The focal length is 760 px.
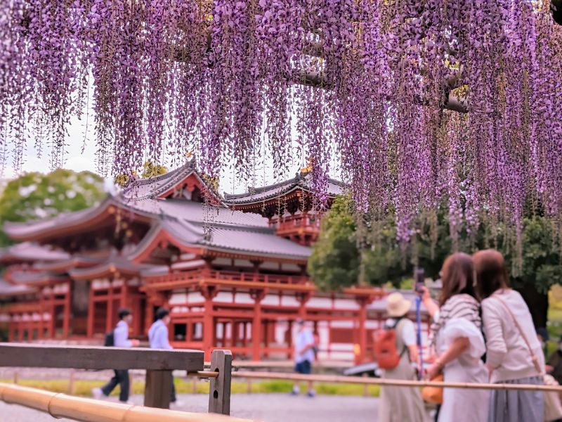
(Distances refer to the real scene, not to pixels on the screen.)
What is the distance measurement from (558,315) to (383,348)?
27.0 meters

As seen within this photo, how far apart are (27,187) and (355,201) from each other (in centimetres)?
3081

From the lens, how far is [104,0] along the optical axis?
3221mm

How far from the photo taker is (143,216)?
65.2ft

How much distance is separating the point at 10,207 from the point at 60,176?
2508 millimetres

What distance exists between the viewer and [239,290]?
17.7 meters

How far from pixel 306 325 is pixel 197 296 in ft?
11.1

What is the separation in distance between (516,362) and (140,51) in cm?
222

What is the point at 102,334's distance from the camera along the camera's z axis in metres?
22.7

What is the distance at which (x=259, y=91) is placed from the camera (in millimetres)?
3379

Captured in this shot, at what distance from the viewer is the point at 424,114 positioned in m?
4.07

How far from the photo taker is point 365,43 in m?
3.53

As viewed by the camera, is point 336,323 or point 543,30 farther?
point 336,323

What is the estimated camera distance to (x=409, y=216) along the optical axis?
5.39m

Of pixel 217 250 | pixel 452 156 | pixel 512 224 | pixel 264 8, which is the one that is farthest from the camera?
pixel 217 250

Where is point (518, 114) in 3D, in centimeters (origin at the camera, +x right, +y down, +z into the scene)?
(128, -52, 411)

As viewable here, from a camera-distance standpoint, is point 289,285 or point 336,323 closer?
point 289,285

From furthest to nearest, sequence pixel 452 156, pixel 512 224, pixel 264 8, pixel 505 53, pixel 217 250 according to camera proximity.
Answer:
pixel 217 250
pixel 512 224
pixel 452 156
pixel 505 53
pixel 264 8

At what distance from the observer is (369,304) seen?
21.9 m

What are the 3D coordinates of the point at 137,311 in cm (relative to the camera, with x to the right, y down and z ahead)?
(-400, 281, 2120)

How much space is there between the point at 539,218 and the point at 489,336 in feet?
14.3

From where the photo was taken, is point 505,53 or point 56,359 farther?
point 505,53

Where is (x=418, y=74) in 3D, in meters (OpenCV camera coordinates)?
(0.68, -0.68, 3.79)
